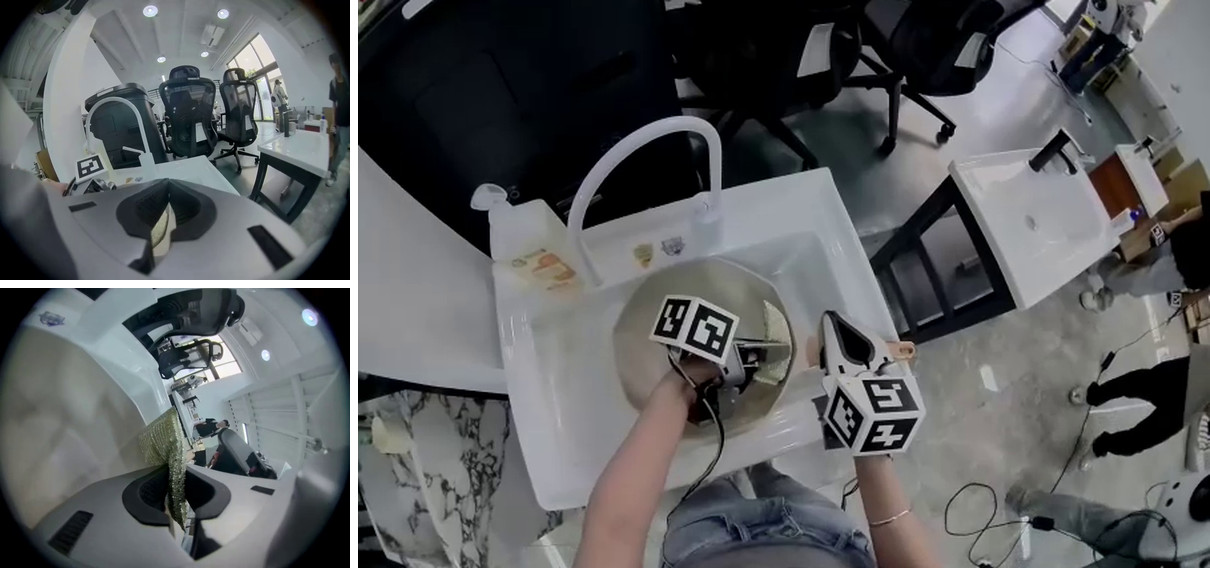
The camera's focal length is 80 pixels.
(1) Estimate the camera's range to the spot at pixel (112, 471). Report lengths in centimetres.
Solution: Around 10.5 centimetres.
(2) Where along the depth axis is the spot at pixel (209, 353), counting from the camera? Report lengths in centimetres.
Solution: Around 69.7 centimetres.
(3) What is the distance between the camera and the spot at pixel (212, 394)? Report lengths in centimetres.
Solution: Around 408.1 centimetres.
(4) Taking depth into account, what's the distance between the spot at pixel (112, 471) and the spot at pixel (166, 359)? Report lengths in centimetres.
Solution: Around 103.1 centimetres.
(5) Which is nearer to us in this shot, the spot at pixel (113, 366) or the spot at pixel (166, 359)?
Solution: The spot at pixel (113, 366).
